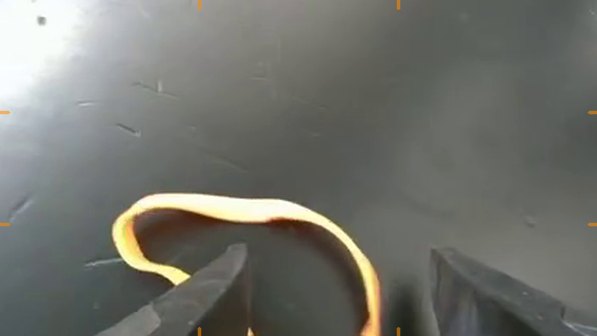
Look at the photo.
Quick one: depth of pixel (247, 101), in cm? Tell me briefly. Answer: The camera sees pixel (247, 101) at a depth of 14.5 cm.
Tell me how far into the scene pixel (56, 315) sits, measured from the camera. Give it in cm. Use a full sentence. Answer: Seen from the camera, pixel (56, 315) lies at a depth of 11.8 cm.
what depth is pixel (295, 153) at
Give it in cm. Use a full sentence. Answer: The distance from the camera to pixel (295, 153) comes out to 13.7 cm.
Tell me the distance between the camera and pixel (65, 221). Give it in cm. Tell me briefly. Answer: Pixel (65, 221) lies at roughly 12.9 cm from the camera.
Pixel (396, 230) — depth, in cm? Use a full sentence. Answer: Seen from the camera, pixel (396, 230) lies at a depth of 12.7 cm.
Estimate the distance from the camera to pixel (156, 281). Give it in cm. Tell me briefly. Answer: Along the camera's viewing axis, pixel (156, 281) is 12.1 cm out.
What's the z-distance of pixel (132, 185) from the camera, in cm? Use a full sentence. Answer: From where the picture was taken, pixel (132, 185) is about 13.3 cm away.
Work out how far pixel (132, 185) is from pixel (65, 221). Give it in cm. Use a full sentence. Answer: Measured point to point, pixel (132, 185) and pixel (65, 221) are 2.1 cm apart.
